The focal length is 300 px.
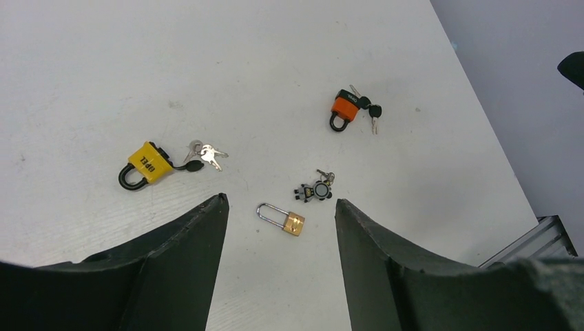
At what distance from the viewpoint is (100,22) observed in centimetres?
43.3

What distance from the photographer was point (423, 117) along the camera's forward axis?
23.30 inches

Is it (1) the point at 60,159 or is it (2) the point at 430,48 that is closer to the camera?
(1) the point at 60,159

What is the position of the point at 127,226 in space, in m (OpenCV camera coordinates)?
(-0.211, 0.074, 0.383)

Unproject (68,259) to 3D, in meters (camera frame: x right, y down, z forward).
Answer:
(-0.268, 0.109, 0.355)

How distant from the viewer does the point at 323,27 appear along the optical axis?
565mm

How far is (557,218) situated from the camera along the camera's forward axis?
63.8 cm

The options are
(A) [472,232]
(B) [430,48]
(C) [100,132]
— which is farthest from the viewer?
(B) [430,48]

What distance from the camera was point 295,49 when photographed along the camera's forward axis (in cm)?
53.2

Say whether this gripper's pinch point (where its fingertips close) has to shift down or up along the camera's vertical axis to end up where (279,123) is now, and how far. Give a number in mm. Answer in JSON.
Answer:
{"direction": "up", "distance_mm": 91}

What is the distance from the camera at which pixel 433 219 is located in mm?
542

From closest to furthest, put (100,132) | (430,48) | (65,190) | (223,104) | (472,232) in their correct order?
(65,190), (100,132), (223,104), (472,232), (430,48)

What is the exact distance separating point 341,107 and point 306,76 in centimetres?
8.3

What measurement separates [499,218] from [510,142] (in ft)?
0.628

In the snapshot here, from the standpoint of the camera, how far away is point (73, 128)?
389mm

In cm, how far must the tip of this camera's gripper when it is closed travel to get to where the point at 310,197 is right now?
31.7

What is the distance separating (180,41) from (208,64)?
0.055m

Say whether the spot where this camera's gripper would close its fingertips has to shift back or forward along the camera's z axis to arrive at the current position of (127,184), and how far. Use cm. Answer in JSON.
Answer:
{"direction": "forward", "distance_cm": 23.6}

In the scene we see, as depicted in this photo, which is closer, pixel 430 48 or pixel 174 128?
pixel 174 128

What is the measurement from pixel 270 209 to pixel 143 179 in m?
0.179

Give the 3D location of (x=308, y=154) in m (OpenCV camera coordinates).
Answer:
(0.029, -0.025, 0.491)

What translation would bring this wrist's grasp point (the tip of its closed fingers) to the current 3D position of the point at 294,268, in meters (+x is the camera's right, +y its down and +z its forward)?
(0.011, 0.130, 0.290)

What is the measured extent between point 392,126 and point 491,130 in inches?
10.39

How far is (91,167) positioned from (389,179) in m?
0.460

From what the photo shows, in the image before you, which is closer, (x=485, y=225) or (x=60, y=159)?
(x=60, y=159)

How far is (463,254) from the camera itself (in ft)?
1.786

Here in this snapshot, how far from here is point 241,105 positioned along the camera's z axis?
473 mm
